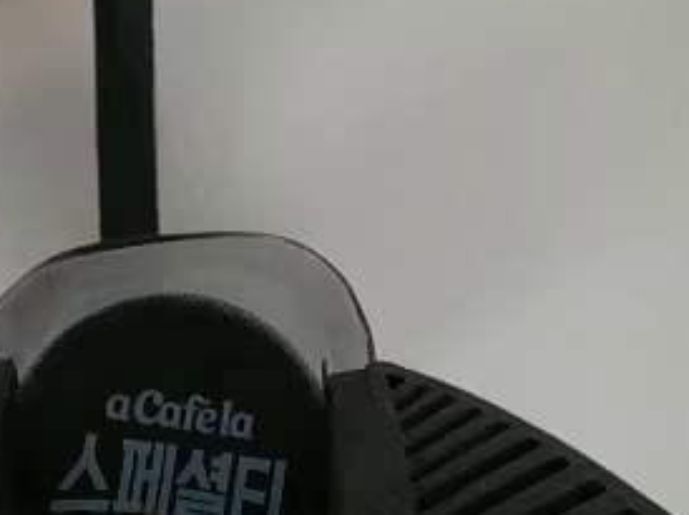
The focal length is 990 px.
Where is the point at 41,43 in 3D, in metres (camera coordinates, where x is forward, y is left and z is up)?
(0.311, 0.097, 0.068)

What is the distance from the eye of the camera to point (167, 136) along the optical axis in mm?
316

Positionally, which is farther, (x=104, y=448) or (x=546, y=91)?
(x=546, y=91)

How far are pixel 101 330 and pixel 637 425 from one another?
10.48 inches

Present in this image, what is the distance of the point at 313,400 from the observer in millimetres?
112

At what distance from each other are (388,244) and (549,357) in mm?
66

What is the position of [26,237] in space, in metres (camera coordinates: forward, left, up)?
(0.302, 0.099, 0.006)

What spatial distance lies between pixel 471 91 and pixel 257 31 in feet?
0.244

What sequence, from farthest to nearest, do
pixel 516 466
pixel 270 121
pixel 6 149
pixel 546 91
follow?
pixel 546 91 > pixel 270 121 > pixel 6 149 > pixel 516 466

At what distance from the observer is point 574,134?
1.145 feet

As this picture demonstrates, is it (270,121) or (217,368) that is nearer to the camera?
(217,368)

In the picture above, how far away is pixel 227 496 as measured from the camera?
0.354ft

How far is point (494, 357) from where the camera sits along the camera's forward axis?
13.05 inches

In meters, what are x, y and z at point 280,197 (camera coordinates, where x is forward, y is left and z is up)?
(0.322, 0.021, 0.019)

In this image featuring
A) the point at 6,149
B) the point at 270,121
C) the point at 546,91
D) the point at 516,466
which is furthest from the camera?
the point at 546,91

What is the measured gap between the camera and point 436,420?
0.350 ft

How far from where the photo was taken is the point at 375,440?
10.2 cm

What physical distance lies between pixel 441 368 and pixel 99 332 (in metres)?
0.226

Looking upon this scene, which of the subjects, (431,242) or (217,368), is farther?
(431,242)

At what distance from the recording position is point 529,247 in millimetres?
339

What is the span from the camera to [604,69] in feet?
1.164

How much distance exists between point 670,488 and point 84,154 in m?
0.224

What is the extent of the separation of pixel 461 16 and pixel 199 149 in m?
0.101
